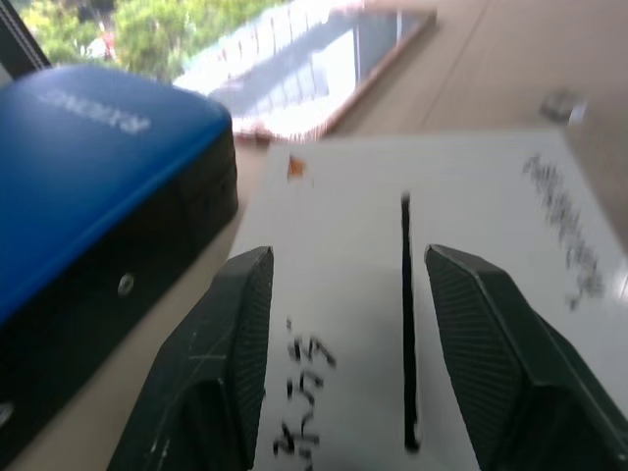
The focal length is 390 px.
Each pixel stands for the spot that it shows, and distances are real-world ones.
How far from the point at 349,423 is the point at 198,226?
0.736ft

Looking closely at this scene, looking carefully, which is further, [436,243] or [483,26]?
[483,26]

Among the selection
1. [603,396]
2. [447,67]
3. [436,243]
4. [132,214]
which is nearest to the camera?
[603,396]

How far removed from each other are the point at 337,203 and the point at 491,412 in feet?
0.302

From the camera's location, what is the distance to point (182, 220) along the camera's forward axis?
0.267 m

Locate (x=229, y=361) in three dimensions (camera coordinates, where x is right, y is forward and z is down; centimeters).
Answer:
(-1.4, 6.0, 2.0)

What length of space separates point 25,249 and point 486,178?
8.27 inches

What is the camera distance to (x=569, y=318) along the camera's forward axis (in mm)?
94

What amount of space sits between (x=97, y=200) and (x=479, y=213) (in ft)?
0.640

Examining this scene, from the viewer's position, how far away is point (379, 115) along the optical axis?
0.424 metres

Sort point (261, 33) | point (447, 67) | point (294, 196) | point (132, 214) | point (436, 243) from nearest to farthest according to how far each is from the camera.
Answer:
point (436, 243), point (294, 196), point (132, 214), point (447, 67), point (261, 33)

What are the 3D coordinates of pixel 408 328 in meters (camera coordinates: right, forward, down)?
(0.025, 0.103, 0.025)

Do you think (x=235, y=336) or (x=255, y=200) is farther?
(x=255, y=200)

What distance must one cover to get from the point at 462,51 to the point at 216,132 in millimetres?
365

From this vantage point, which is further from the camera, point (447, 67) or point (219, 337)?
point (447, 67)

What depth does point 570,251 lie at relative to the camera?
4.38 inches

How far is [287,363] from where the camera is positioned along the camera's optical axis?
104mm

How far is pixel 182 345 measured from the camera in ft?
0.211

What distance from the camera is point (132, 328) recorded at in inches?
10.57

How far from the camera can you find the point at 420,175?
0.483ft

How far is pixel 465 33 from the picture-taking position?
51.3 cm

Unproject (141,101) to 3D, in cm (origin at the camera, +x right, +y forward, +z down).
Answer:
(-13.0, 28.8, -10.1)

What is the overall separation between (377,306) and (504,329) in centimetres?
4.7
